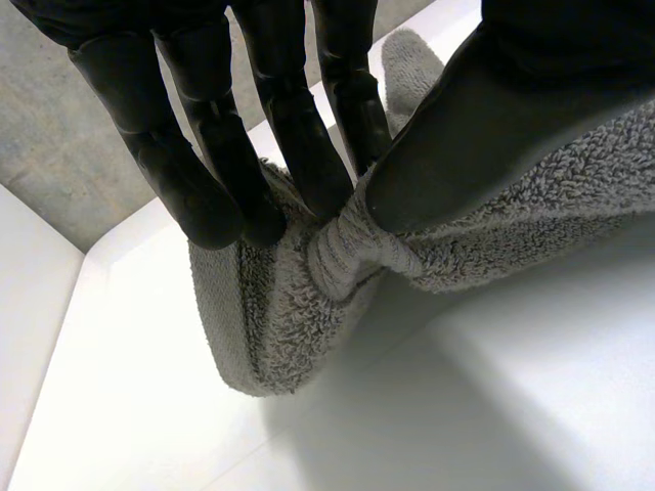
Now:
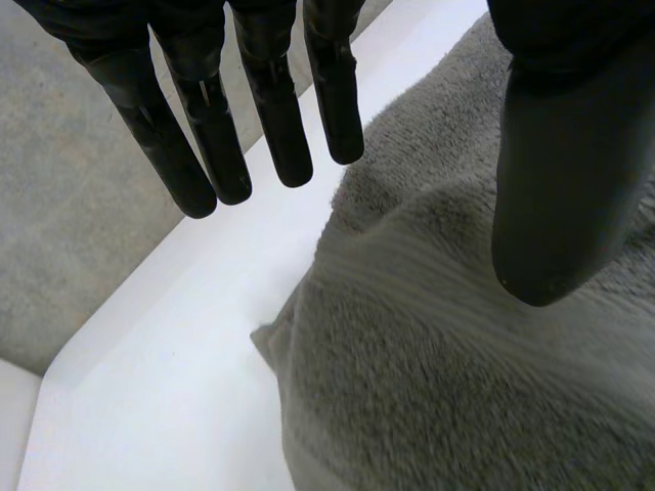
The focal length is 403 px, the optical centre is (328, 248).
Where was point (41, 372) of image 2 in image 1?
[84, 251]
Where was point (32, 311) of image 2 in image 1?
[86, 199]
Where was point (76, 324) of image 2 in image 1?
[118, 218]
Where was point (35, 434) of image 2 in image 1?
[78, 291]
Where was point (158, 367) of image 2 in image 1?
[181, 256]
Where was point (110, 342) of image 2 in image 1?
[145, 235]
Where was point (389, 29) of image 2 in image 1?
[436, 20]
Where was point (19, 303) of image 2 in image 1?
[78, 190]
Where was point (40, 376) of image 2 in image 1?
[83, 253]
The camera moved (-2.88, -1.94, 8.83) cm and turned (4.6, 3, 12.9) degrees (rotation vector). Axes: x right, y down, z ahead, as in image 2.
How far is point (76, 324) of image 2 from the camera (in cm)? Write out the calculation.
Match in image 1: (118, 218)
Lens distortion: small
Without the rotation = (118, 218) rotated by (-4.6, -3, -12.9) degrees = (92, 301)
Parallax in y = 301 - 324 = -23 px
Pixels from centre = 301 - 248 = 53 px
Depth = (focal length * move down - pixels from centre * move ahead) / parallax = (403 * (-1.94) - 53 * 8.83) / (-23) = (-781.82 - 467.99) / (-23) = -1249.81 / (-23) = 54.3 cm
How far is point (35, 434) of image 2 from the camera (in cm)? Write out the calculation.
Match in image 1: (78, 291)
Lens distortion: small
Without the rotation = (78, 291) rotated by (-4.6, -3, -12.9) degrees = (64, 386)
Parallax in y = 386 - 434 = -48 px
Pixels from centre = 386 - 248 = 138 px
Depth = (focal length * move down - pixels from centre * move ahead) / parallax = (403 * (-1.94) - 138 * 8.83) / (-48) = (-781.82 - 1218.54) / (-48) = -2000.36 / (-48) = 41.7 cm
